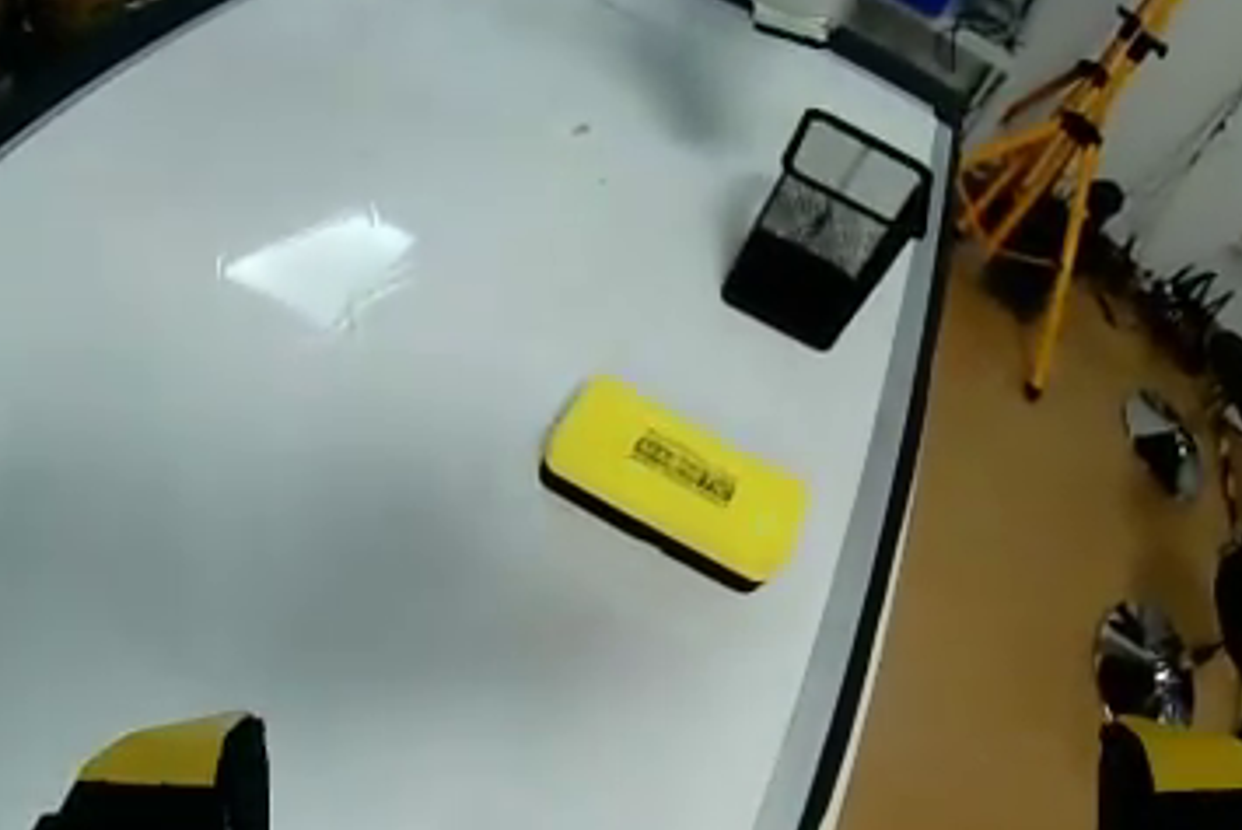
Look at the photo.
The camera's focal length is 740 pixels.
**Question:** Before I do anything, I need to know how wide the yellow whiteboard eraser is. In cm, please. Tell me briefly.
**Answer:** Around 5.2 cm across.

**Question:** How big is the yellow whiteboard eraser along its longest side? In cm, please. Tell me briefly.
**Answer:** I'd put the yellow whiteboard eraser at 11.0 cm.

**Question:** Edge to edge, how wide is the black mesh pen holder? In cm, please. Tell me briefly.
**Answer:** Approximately 6.8 cm.

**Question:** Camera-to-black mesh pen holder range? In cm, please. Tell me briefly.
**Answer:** The black mesh pen holder sits about 34.1 cm away.

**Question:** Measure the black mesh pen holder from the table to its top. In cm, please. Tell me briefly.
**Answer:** I'd say 9.7 cm.

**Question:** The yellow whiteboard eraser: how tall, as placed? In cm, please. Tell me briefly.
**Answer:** Its top is 2.7 cm up.

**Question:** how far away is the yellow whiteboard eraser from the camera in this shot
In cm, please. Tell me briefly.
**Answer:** Around 30.7 cm.

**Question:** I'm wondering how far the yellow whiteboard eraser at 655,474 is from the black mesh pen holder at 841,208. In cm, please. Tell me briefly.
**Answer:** Roughly 15.6 cm in a straight line.

